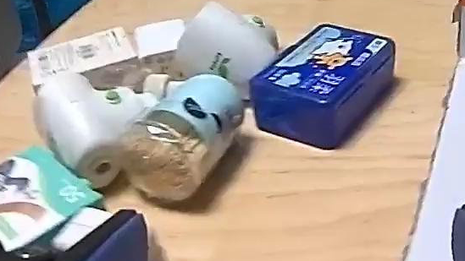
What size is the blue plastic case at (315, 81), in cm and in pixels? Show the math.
Physical size: about 7.0 cm
Edges: (267, 67), (378, 100)
Size in the image = sqrt((378 - 267)^2 + (100 - 67)^2) = 116 px
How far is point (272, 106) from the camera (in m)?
0.356
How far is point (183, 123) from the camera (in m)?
0.309
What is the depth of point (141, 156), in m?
0.305
